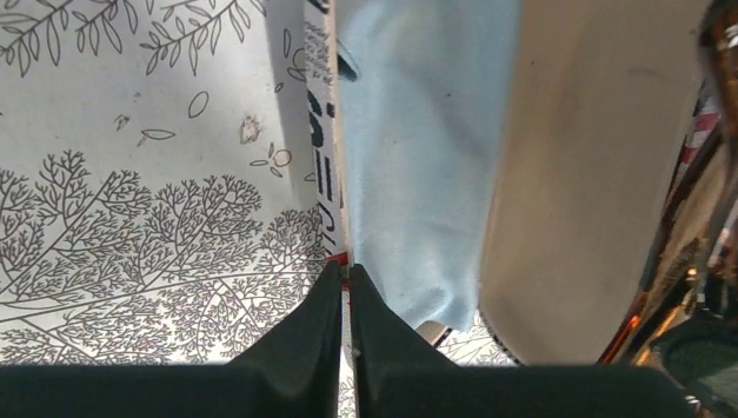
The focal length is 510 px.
How far into the scene is the point at (606, 165), counting from the camera?
Answer: 12.4 cm
what's the gap in depth from the point at (377, 101) to the point at (457, 225)
Answer: 2.7 cm
Determine whether the point at (604, 111) is positioned at a distance of less than 20 cm from the camera. Answer yes or no.
Answer: yes
Using depth, how far is the point at (377, 101) from the point at (606, 165)?
Answer: 6.2 cm
Estimate the true distance between the point at (87, 137) and the point at (604, 111).
Answer: 12.1 cm
